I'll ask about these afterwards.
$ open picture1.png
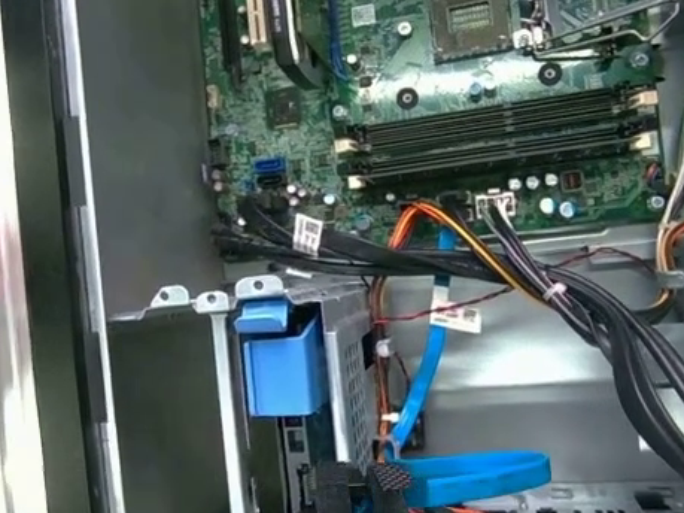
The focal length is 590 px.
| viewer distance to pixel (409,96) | 33 centimetres |
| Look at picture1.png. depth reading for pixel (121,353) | 24 centimetres |
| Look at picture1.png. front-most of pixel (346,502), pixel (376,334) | Pixel (346,502) |
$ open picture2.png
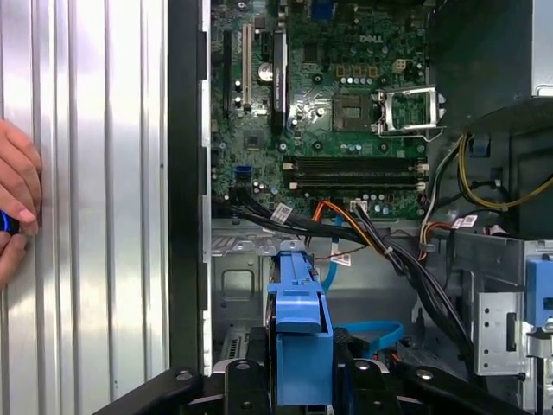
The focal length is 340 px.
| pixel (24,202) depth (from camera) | 35 centimetres |
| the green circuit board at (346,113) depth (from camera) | 38 centimetres |
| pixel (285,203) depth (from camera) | 38 centimetres |
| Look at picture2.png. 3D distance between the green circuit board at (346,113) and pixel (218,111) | 14 centimetres |
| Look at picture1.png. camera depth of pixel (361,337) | 26 centimetres |
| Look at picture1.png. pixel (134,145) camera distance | 25 centimetres |
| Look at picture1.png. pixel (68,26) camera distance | 21 centimetres |
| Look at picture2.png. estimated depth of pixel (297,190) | 38 centimetres |
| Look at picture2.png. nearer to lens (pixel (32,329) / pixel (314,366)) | Pixel (314,366) |
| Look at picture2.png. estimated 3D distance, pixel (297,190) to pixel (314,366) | 26 centimetres |
